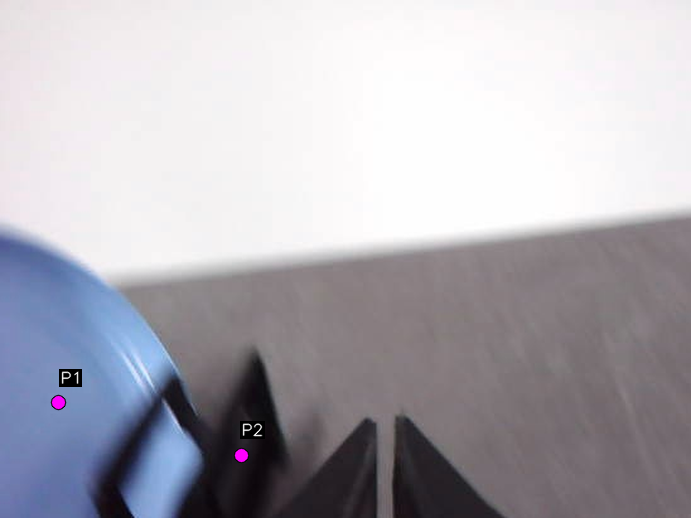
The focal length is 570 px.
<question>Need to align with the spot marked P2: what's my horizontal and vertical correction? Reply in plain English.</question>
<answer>Depth aside, aligning with the spot marked P2 needs a move of 7.9 centimeters left and 12.1 centimeters down.</answer>
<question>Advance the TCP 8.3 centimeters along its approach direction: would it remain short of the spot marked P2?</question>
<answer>yep</answer>
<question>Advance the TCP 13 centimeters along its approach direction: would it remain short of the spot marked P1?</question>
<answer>yep</answer>
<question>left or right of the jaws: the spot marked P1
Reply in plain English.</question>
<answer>To bring the tool in line with the spot marked P1, nudge it left.</answer>
